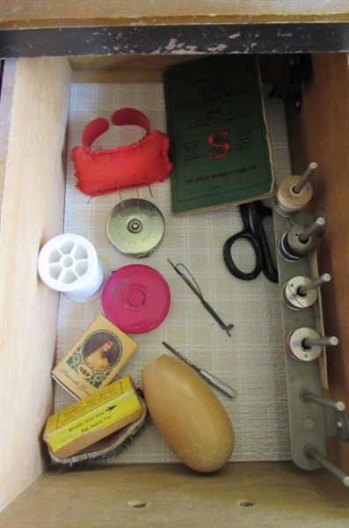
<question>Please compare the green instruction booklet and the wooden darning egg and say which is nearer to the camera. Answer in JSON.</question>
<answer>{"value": "wooden darning egg"}</answer>
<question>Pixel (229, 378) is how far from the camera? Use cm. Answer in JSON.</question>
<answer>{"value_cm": 81.4}</answer>
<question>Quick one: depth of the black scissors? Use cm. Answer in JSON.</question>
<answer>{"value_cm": 84.8}</answer>
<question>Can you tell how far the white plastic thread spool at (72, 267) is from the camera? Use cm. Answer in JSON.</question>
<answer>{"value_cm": 77.8}</answer>
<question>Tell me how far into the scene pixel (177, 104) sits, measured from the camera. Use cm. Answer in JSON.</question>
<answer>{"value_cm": 89.2}</answer>
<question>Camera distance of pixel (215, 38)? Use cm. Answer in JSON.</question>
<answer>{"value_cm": 67.8}</answer>
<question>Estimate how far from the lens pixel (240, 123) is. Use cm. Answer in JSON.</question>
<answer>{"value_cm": 86.6}</answer>
